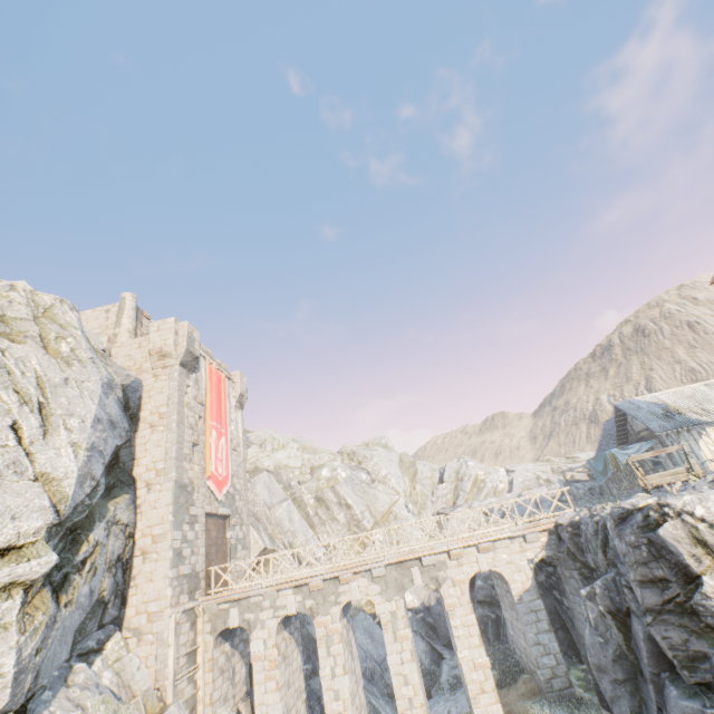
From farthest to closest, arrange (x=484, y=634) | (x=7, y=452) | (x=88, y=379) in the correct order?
1. (x=484, y=634)
2. (x=88, y=379)
3. (x=7, y=452)

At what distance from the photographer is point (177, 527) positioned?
17.0m

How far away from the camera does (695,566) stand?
9.02 metres

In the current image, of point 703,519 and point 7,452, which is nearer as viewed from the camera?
point 703,519

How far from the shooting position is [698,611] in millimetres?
9055

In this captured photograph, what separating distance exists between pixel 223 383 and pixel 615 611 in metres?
23.8

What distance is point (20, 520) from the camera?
943cm

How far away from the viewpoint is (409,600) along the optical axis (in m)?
28.5

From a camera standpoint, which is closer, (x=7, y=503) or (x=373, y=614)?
(x=7, y=503)

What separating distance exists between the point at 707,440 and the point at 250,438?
3714cm

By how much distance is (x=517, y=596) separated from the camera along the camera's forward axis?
1583cm

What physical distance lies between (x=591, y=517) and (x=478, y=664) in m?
7.83

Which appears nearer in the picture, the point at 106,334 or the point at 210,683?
the point at 210,683

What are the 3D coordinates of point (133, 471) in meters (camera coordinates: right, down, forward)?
(-11.27, 5.76, 17.98)

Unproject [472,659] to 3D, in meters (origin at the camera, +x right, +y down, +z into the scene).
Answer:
(4.88, 12.79, 15.08)

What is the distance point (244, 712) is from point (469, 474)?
27.7m

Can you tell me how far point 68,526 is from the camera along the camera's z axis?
1145cm

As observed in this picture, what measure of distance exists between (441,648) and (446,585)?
13.0m

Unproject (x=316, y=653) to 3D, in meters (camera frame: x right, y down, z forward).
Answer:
(-2.43, 17.70, 21.33)

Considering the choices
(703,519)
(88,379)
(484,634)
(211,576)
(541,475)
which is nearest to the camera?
(703,519)

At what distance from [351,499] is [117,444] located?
23247 millimetres

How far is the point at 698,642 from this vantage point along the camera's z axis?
29.9 ft

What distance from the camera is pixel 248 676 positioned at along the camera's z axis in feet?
62.1
